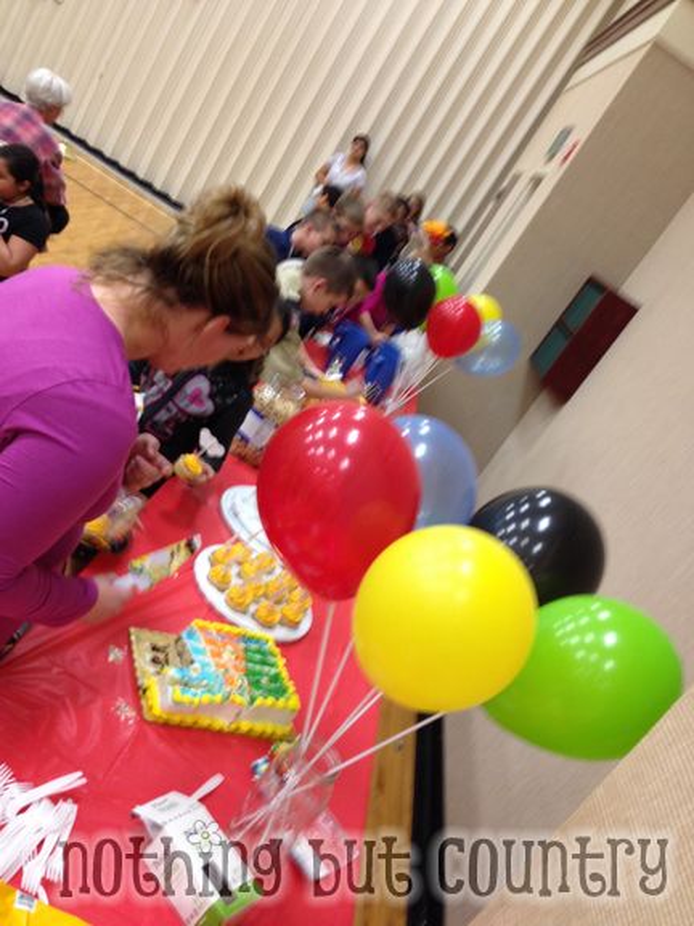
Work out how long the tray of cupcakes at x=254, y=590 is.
0.9 feet
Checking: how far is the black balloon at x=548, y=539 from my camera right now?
5.1 feet
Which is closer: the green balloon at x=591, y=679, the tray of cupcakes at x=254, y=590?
the green balloon
